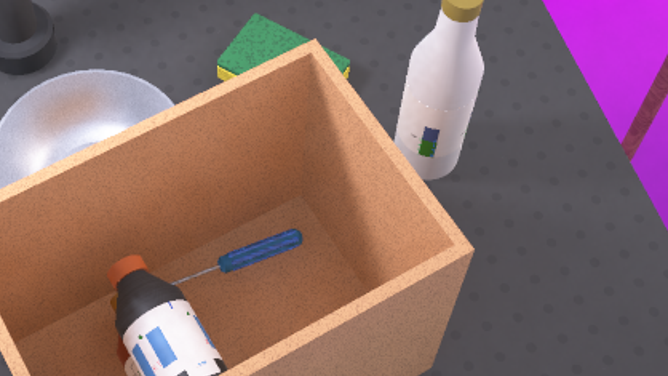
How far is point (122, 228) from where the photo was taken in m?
0.901

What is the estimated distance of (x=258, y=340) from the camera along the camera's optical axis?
97.0 centimetres

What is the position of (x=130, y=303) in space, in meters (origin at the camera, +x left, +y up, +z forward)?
(0.151, -0.085, 0.856)

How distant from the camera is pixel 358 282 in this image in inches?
39.40

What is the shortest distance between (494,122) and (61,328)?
0.437 metres

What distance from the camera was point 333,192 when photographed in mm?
955

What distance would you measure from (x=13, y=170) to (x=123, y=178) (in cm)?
21.1

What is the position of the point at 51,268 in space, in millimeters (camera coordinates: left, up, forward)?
(218, -62, 888)

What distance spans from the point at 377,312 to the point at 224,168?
0.210 meters

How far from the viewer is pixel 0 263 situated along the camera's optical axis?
839 mm

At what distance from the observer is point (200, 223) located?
97.1 centimetres

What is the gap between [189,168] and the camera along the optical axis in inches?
34.87

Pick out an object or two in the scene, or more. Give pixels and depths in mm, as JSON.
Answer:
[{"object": "bottle", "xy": [443, 84], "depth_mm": 931}, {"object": "screwdriver", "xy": [253, 253], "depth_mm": 991}]

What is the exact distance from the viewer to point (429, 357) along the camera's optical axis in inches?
37.02
